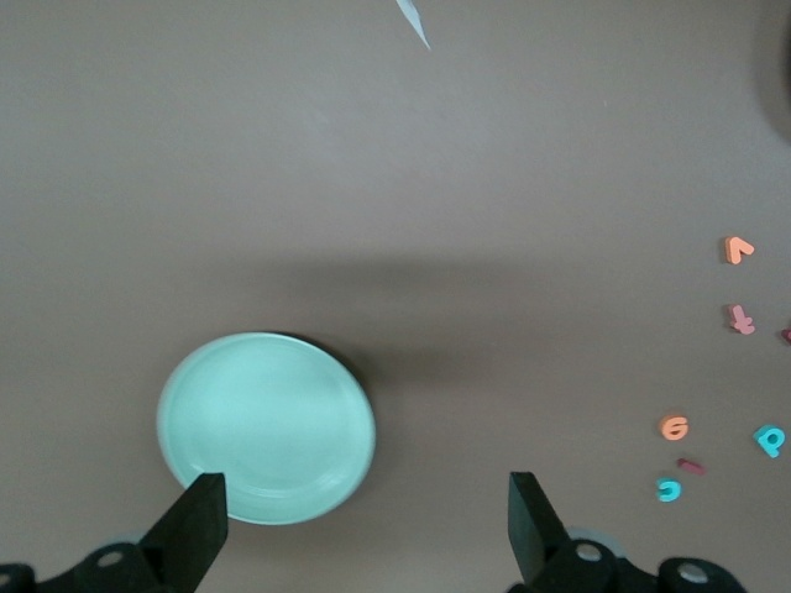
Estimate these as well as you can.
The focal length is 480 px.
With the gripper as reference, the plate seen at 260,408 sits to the left.
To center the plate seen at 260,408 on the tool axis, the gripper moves 12.5 cm to the left and 6.7 cm down.
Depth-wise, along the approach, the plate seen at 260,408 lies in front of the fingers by 29.3 cm.
